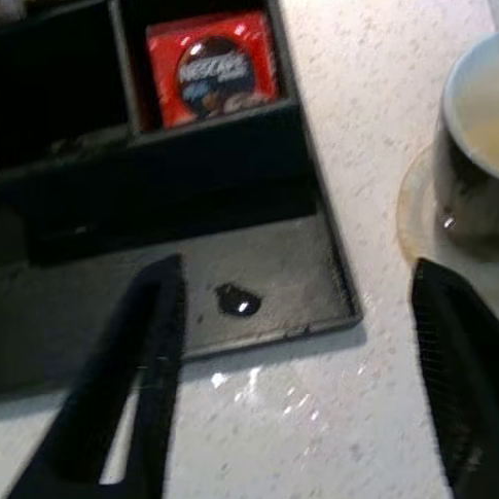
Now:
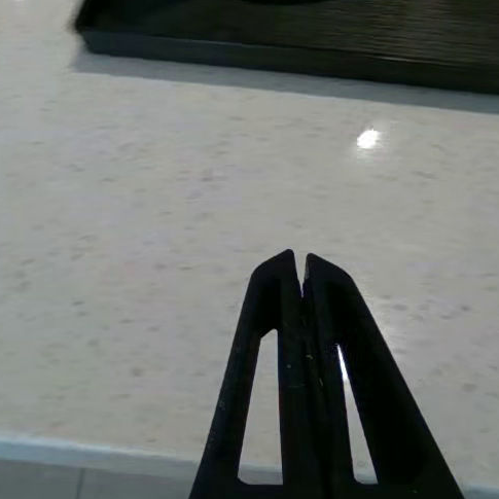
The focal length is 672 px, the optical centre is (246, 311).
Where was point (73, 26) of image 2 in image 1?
out of view
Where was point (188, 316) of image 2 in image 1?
out of view
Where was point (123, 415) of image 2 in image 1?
out of view
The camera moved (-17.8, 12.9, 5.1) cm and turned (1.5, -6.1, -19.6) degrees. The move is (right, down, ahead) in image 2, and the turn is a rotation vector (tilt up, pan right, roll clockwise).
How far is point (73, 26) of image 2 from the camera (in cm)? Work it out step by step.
In image 1: out of view, so can't triangulate
Depth ~ 33.0 cm
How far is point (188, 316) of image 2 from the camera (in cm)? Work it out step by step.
In image 1: out of view, so can't triangulate
Depth ~ 27.9 cm
